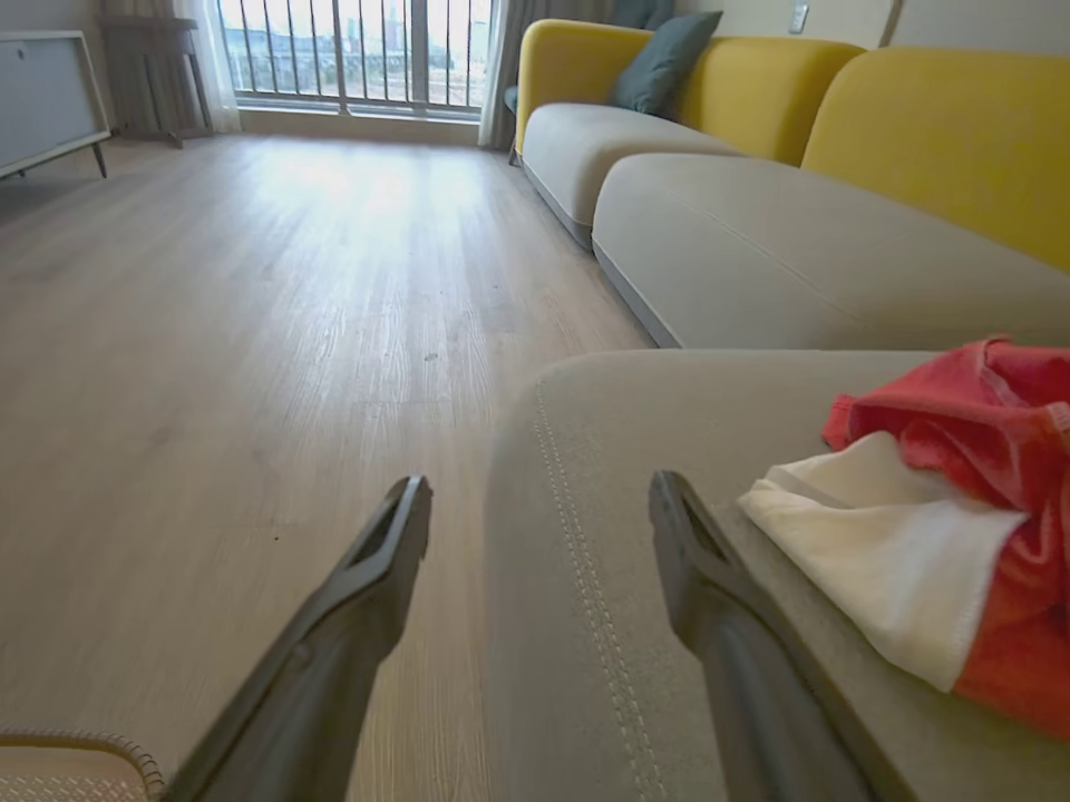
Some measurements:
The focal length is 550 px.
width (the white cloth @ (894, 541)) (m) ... 0.110
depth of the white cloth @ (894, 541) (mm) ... 243
